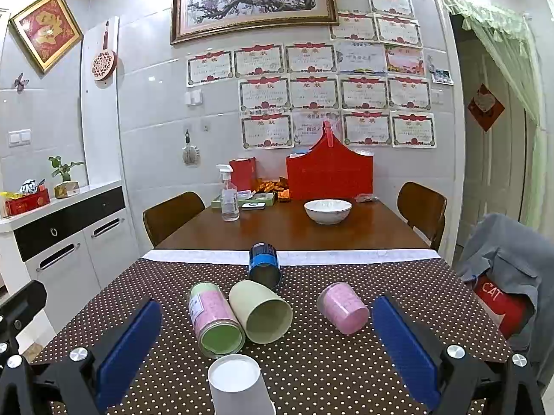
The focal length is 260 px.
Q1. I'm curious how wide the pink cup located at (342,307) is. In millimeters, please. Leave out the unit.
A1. 58

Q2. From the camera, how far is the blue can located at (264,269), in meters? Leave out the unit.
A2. 0.513

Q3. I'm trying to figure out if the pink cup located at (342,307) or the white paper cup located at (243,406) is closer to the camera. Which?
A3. white paper cup

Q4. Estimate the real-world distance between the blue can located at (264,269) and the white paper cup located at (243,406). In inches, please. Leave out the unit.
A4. 12.3

